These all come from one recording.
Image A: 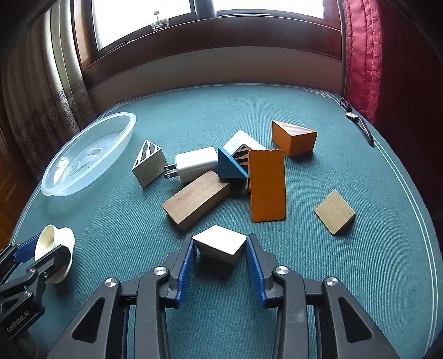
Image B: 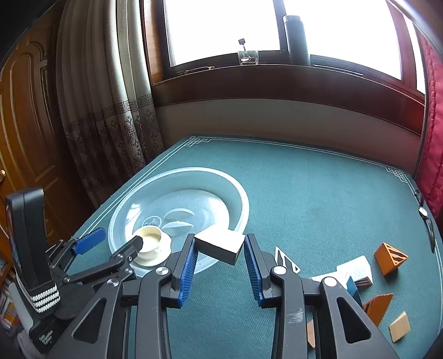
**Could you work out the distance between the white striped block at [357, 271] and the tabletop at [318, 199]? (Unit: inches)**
6.0 inches.

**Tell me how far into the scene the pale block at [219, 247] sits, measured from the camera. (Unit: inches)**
4.1 inches.

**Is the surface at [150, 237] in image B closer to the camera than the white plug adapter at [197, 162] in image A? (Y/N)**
N.

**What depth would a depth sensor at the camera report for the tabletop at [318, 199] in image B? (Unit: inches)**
10.4 inches.

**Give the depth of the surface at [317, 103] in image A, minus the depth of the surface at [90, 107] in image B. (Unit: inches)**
-11.1 inches.

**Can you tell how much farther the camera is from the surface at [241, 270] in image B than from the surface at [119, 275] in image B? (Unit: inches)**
3.3 inches.

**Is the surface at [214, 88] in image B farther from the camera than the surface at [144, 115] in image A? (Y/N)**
Y.

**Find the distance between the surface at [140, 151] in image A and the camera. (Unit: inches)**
6.8 inches.

